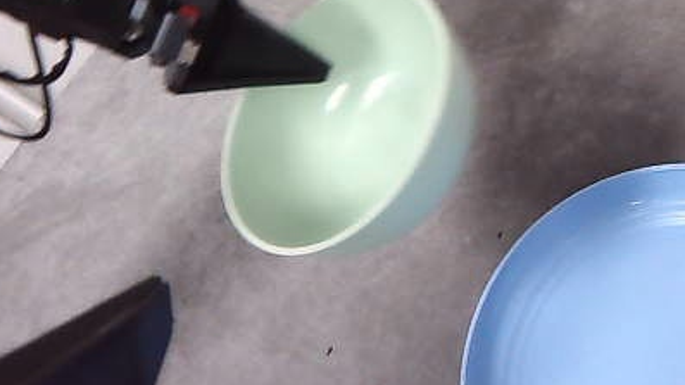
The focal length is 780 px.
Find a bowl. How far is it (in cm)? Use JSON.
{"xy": [358, 135], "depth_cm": 41.9}
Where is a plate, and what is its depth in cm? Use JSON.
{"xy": [684, 358], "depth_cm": 35.6}
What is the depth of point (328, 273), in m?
0.489
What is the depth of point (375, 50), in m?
0.414
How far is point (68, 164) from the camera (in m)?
0.706
